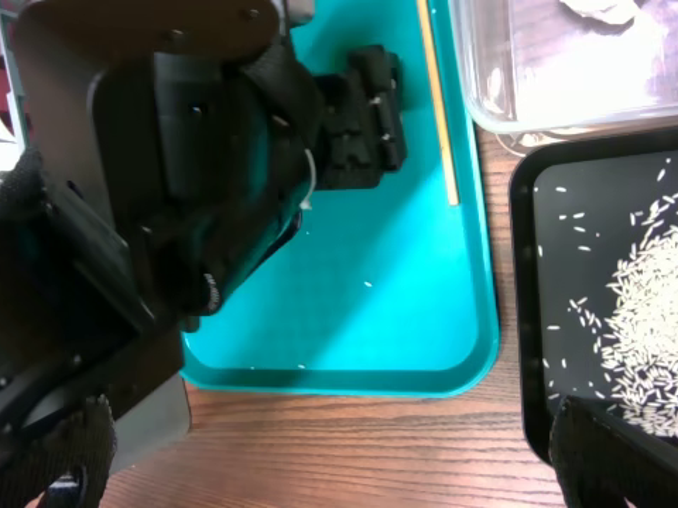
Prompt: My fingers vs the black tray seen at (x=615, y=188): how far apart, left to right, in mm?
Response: 163 millimetres right

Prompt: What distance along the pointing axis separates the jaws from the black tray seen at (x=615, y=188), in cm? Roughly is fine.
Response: About 18 centimetres

